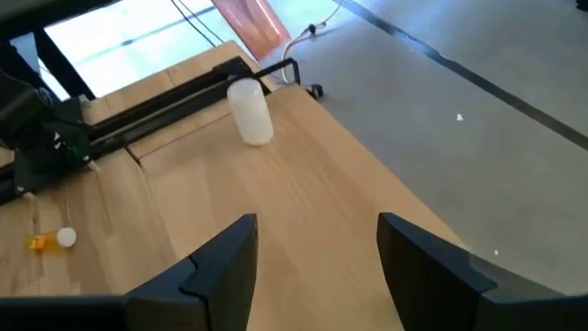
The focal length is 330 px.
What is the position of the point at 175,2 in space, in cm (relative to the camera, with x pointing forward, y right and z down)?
(284.2, -102.0, -140.3)

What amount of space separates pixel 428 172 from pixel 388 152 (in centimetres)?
20.0

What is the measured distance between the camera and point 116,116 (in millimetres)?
615

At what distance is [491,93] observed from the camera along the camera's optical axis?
1.69m

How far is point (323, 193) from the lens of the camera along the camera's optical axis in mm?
291

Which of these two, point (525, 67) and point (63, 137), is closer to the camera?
point (63, 137)

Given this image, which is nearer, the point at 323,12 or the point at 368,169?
the point at 368,169

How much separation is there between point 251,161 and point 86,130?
1.366ft

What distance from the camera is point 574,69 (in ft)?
5.62

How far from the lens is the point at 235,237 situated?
0.09 m

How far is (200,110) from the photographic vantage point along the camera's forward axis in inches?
24.35

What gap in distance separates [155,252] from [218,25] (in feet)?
7.96

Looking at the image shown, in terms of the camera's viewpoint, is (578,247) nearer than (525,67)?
Yes

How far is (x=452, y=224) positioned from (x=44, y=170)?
4.207 feet

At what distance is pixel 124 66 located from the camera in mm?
2353

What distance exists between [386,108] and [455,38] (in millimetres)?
745

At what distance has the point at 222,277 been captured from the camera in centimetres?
6.5

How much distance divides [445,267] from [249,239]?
47mm

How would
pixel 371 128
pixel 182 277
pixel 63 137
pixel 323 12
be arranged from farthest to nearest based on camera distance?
pixel 323 12 → pixel 371 128 → pixel 63 137 → pixel 182 277

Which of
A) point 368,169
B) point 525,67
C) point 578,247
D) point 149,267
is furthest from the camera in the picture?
point 525,67

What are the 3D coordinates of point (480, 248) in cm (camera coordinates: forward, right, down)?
(120.7, 68.5, 30.4)

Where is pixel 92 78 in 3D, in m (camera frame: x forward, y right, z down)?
(2.300, -1.412, -0.610)

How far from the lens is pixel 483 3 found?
2.21 meters
